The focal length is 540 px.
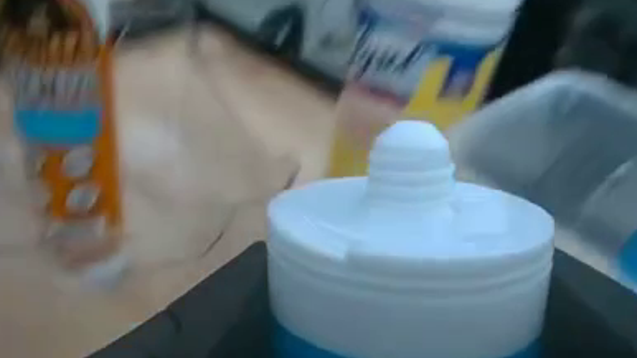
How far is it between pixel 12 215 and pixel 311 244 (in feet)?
1.222

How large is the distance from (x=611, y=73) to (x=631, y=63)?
10.5cm

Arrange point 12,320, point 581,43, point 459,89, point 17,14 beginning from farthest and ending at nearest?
1. point 581,43
2. point 459,89
3. point 12,320
4. point 17,14

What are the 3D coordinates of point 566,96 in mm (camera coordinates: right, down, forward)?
(166, -55, 350)

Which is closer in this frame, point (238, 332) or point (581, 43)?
point (238, 332)

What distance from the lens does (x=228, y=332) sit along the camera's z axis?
70mm

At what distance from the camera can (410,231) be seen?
0.251ft

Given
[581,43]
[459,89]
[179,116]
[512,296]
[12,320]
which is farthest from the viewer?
[581,43]

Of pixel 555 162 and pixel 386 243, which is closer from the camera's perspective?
pixel 386 243

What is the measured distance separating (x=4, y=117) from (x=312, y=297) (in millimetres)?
479

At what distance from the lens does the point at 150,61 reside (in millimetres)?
582

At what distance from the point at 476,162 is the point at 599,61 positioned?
2.768 metres

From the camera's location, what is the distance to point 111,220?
32.0 centimetres

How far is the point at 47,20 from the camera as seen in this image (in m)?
0.235

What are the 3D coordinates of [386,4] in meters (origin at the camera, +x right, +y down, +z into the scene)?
(0.045, -0.113, 0.344)

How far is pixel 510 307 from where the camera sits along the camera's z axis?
0.241 ft

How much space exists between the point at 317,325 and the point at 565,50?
2.894m

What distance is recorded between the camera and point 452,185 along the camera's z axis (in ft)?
0.281

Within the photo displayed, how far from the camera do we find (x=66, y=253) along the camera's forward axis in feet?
1.052

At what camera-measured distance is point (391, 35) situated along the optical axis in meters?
0.349

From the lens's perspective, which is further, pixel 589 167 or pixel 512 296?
pixel 589 167

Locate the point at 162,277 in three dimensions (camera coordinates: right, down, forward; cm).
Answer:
(-10.3, 6.6, 35.9)

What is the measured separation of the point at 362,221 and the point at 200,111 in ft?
1.525
